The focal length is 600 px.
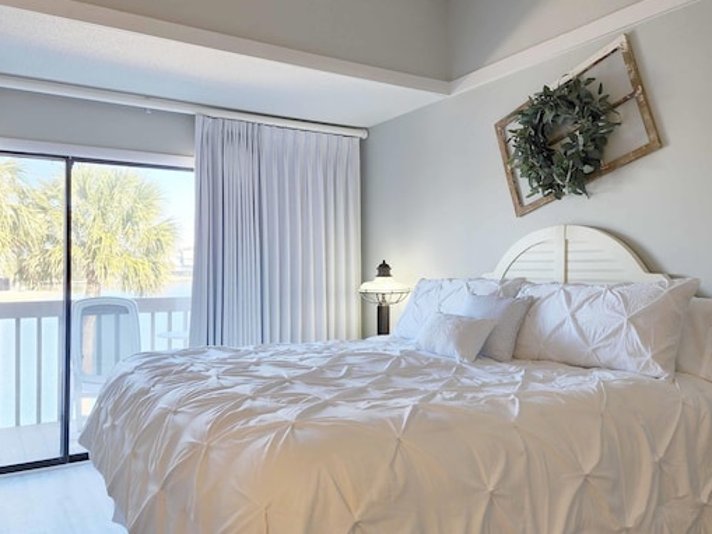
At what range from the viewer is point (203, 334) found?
13.5 ft

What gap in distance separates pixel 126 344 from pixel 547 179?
2.97 meters

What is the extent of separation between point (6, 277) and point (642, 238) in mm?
3705

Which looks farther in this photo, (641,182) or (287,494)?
(641,182)

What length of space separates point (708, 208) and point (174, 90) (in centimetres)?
307

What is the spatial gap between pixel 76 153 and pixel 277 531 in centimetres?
331

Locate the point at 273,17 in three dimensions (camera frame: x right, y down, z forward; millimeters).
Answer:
(-457, -1384, 3324)

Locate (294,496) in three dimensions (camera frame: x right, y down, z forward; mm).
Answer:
(-136, 511, 1344)

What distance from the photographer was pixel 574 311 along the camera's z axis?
266 centimetres

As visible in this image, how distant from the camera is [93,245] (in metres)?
4.06

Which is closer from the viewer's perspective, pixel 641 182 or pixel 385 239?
pixel 641 182

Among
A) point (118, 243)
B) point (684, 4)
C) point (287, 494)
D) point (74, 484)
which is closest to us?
point (287, 494)

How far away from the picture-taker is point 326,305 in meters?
4.73

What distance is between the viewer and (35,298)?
3914 millimetres

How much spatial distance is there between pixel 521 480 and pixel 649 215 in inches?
66.2

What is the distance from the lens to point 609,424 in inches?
74.2

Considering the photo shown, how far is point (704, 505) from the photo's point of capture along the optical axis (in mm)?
2020

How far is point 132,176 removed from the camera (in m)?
4.19

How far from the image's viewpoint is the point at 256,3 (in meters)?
3.27

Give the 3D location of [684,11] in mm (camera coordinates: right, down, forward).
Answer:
(1453, -1128, 2627)

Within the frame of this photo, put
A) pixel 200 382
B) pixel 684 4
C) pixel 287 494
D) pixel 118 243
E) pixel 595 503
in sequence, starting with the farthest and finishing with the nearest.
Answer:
pixel 118 243 → pixel 684 4 → pixel 200 382 → pixel 595 503 → pixel 287 494

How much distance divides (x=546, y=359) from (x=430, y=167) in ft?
6.23

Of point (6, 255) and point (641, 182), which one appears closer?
point (641, 182)
